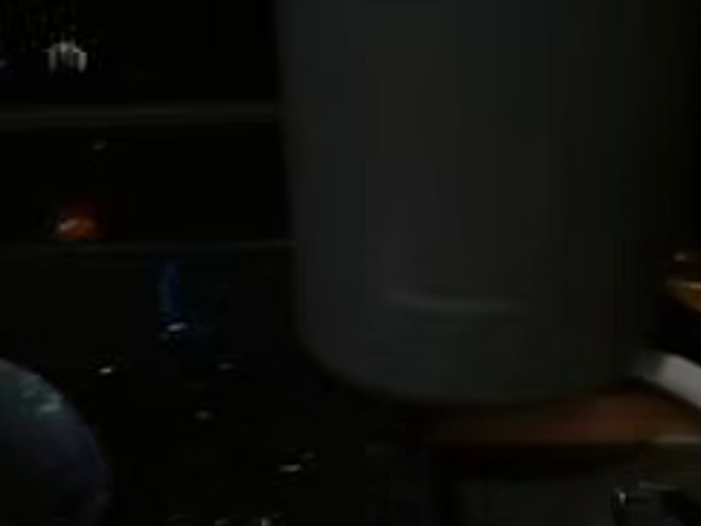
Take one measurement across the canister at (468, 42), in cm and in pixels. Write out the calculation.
Actual span: about 10.7 cm
Edges: (277, 42), (696, 42)
Apparent span = 696 - 277 = 419 px
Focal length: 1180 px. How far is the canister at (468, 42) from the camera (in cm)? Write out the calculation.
Distance = focal length * actual span / apparent span = 1180 * 10.7 / 419 = 30.1 cm
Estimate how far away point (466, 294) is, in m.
0.305
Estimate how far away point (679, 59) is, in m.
0.293
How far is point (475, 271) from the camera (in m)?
0.302
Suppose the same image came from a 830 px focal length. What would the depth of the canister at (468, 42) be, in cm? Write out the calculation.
Distance = focal length * actual span / apparent span = 830 * 10.7 / 419 = 21.2 cm
